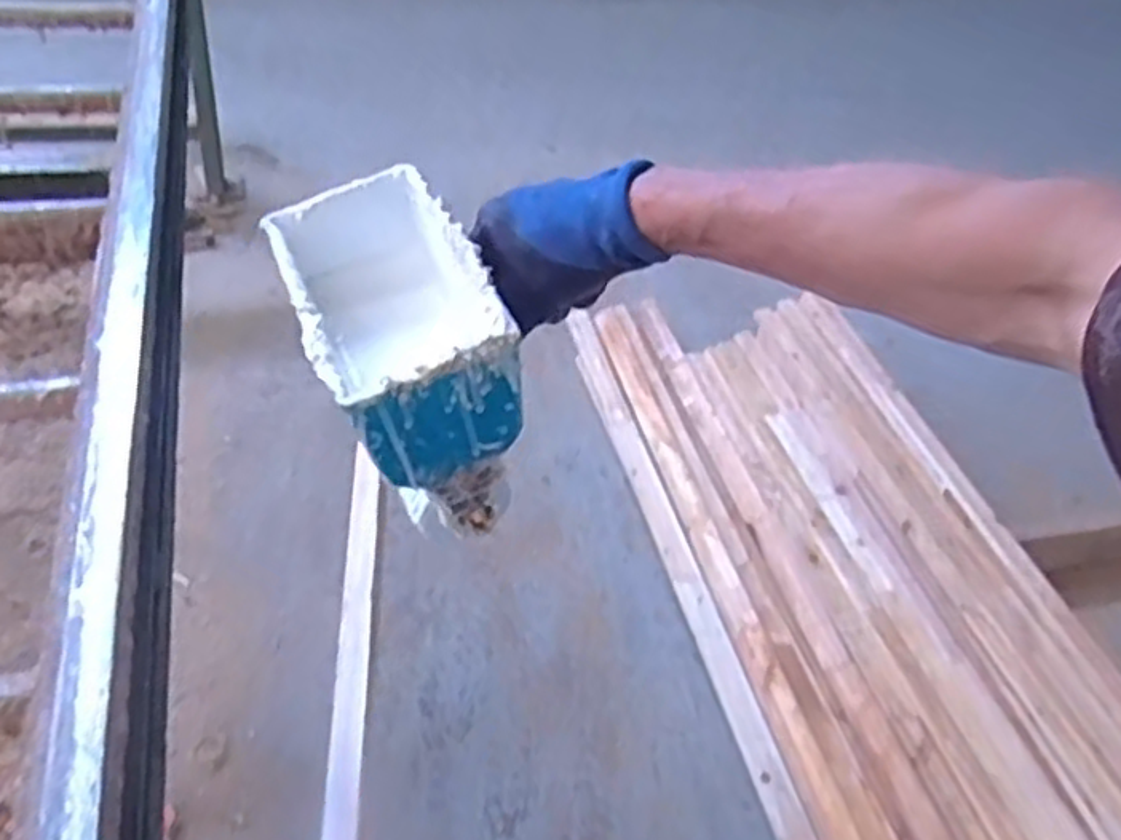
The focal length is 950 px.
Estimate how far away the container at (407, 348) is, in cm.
57.4
